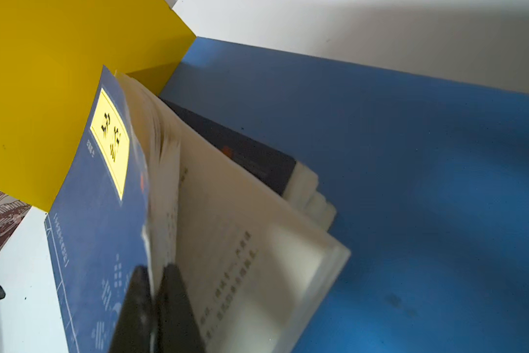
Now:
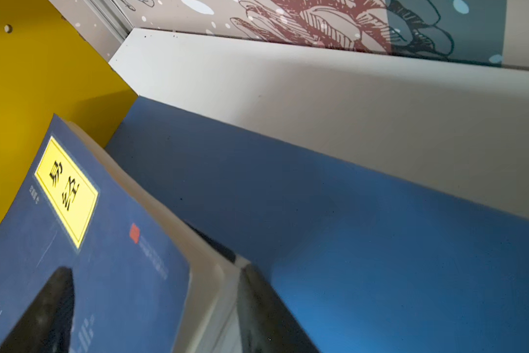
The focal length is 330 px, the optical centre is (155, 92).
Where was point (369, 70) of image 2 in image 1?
[466, 4]
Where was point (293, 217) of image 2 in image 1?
[368, 137]
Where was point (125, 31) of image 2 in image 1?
out of view
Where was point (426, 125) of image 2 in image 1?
out of view
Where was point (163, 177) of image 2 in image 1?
[224, 110]
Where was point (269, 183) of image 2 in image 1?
[341, 107]
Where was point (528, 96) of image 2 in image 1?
out of view
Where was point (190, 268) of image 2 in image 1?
moved
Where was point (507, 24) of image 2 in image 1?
out of view
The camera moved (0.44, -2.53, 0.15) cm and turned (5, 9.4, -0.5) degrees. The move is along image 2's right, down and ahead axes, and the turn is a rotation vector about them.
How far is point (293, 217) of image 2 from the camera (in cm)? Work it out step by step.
Match in image 1: (368, 137)
Lens distortion: small, but non-square pixels can throw off triangulation
Depth ≈ 17.4 cm
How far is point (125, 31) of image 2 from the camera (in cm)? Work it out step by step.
Match in image 1: out of view, so can't triangulate
Depth ≈ 78.6 cm
